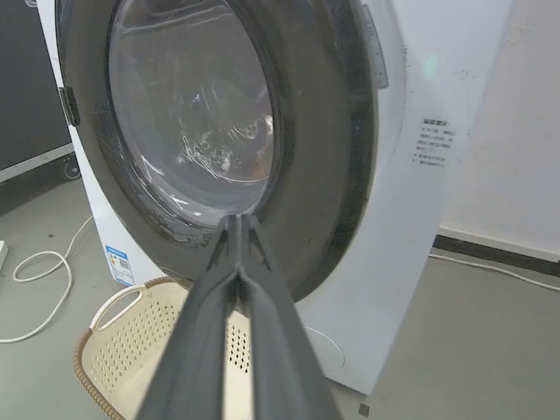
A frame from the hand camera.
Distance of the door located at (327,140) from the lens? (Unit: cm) Close to 24.7 cm.
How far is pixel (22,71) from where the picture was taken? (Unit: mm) Roughly 908 mm from the viewpoint.
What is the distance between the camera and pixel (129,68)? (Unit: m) Its depth is about 0.421 m.
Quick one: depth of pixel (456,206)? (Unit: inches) That's 35.1 in.
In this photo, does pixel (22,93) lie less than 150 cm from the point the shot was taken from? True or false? true
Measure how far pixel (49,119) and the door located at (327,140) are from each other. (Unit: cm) approx 123.6 cm
